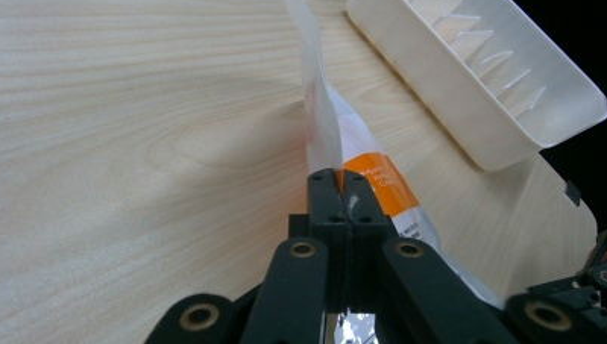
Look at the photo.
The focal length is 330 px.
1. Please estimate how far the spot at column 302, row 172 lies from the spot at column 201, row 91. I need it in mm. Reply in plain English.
distance from the spot at column 302, row 172 to the spot at column 201, row 91 is roughly 67 millimeters
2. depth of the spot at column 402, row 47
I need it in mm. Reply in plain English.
The range from the camera to the spot at column 402, row 47 is 291 millimeters.
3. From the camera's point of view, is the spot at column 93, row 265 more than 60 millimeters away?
yes
